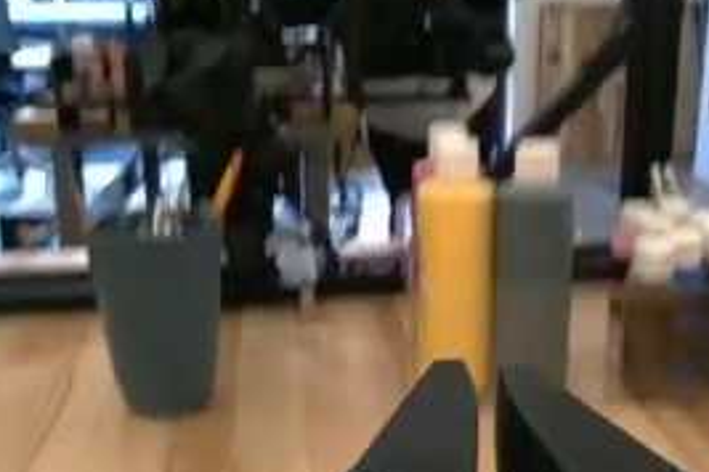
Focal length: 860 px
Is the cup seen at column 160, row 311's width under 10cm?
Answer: yes
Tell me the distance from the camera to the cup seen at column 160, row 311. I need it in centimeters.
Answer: approx. 51.9cm
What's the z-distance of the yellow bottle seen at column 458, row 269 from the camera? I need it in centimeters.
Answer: approx. 54.0cm
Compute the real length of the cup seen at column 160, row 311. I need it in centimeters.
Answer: approx. 12.8cm
